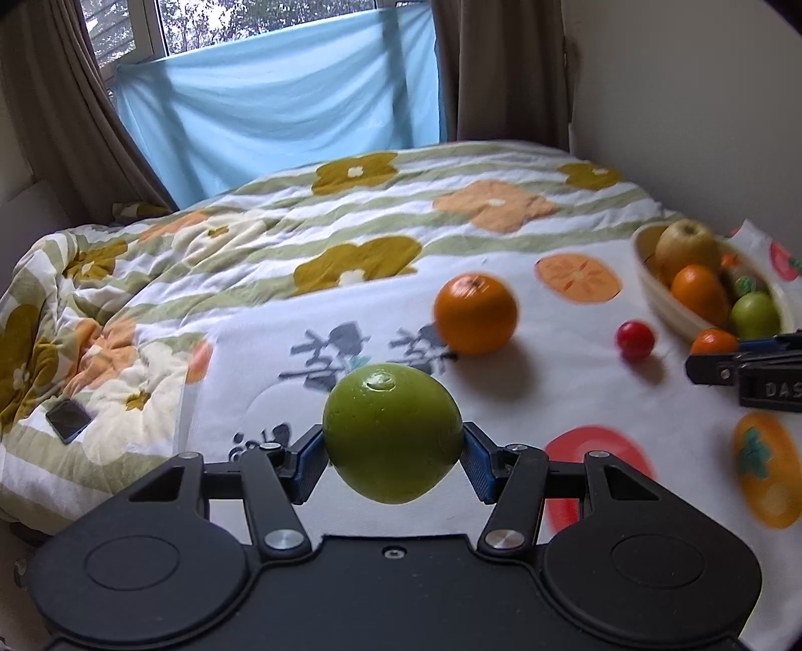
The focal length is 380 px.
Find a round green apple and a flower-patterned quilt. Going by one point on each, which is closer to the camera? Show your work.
Round green apple: pixel (392, 433), depth ~ 12.2 cm
Flower-patterned quilt: pixel (300, 221), depth ~ 90.1 cm
Depths: 12.2 < 90.1
Answer: round green apple
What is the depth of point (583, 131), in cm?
115.5
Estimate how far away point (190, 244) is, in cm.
86.0
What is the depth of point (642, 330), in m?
0.230
